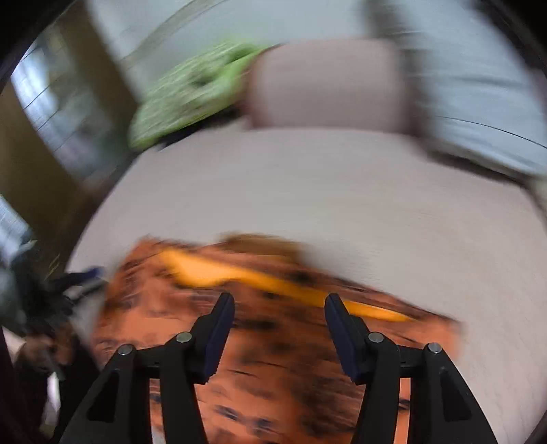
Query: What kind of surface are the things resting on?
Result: A bed or sofa with a light cover
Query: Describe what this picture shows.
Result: A black two-fingered gripper is held over a crumpled orange and dark patterned cloth on a pale padded surface, with a cushion and other fabric items blurred behind it.
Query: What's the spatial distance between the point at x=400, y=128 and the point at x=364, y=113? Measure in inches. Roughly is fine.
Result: 3 in
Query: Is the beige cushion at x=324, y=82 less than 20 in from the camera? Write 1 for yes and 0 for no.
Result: 1
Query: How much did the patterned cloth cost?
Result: The photo doesn't show its price, so I can't tell.
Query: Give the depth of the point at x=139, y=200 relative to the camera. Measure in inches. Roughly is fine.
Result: 19 in
